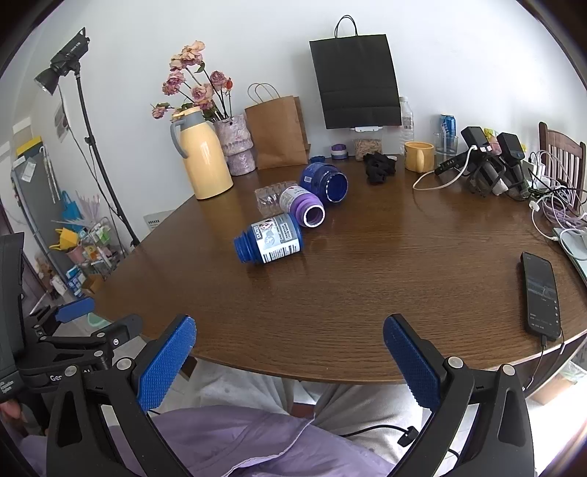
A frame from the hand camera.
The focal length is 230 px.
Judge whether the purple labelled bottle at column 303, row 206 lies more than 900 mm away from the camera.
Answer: No.
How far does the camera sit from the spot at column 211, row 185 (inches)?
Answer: 26.6
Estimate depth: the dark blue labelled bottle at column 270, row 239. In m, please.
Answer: 0.322
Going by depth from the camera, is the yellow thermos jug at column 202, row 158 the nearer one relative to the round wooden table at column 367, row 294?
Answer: No.
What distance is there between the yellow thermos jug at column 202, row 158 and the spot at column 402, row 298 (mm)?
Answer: 656
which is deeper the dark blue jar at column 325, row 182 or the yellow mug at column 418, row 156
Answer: yellow mug
